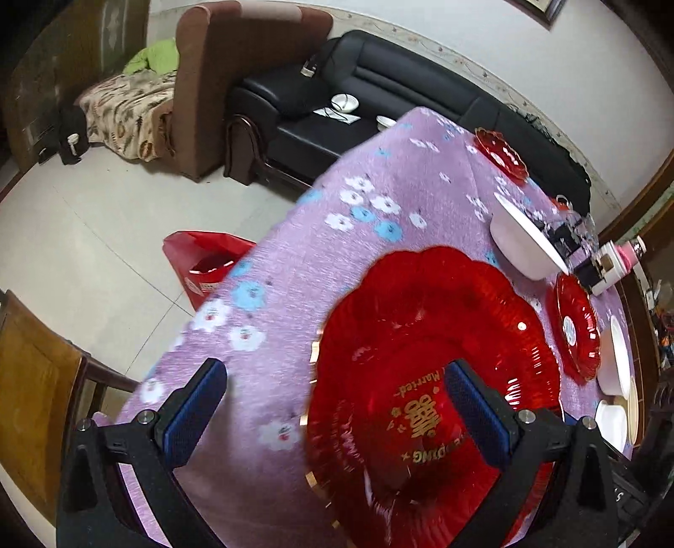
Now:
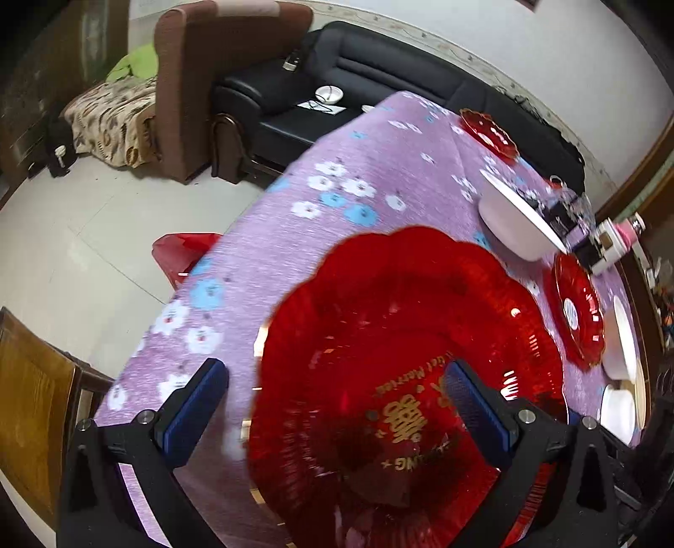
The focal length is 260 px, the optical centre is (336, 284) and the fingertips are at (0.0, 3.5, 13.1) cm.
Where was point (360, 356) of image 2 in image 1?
[388, 358]
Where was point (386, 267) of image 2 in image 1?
[414, 281]
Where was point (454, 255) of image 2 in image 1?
[470, 273]
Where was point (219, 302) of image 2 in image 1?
[261, 304]
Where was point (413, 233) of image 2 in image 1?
[438, 252]
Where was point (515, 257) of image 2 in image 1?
[521, 276]
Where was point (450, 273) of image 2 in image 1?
[465, 289]
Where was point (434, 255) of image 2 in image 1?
[453, 272]
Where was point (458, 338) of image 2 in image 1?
[469, 347]
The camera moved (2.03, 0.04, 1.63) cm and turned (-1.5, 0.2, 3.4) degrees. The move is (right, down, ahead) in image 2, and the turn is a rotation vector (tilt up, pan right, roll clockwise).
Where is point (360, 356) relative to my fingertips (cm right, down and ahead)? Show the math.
Match in image 1: (388, 358)
Lens distortion: small
Corrected for the turn = (388, 358) rotated by (1.5, -0.2, -3.4) degrees = (391, 347)
Parallax in x = 391 - 360 = 31 px
Pixels from centre = 391 - 336 = 55 px
Depth = (focal length * move right - pixels from centre * move ahead) / parallax = (260 * 2.03 - 55 * 1.63) / 31 = (527.8 - 89.65) / 31 = 438.15 / 31 = 14.1 cm
Right of the camera = (x - centre x) * depth / focal length = (360 - 336) * 14.1 / 260 = 1.3 cm
Down from the camera = (y - centre y) * depth / focal length = (356 - 284) * 14.1 / 260 = 3.9 cm
Offset = (right, down, depth) - fingertips = (1.3, 3.9, 14.1) - (0.0, 3.5, 13.1) = (1.3, 0.4, 1.0) cm
Between the fingers? maybe
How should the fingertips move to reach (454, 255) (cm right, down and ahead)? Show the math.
Match in image 1: (470, 273)
Lens distortion: too large to triangulate
Depth by eye ≈ 14.8 cm
Right of the camera ≈ 7.3 cm
Down from the camera ≈ -1.8 cm
Offset = (right, down, depth) - fingertips = (7.3, -1.8, 14.8) - (0.0, 3.5, 13.1) = (7.3, -5.3, 1.7) cm
Between the fingers? no
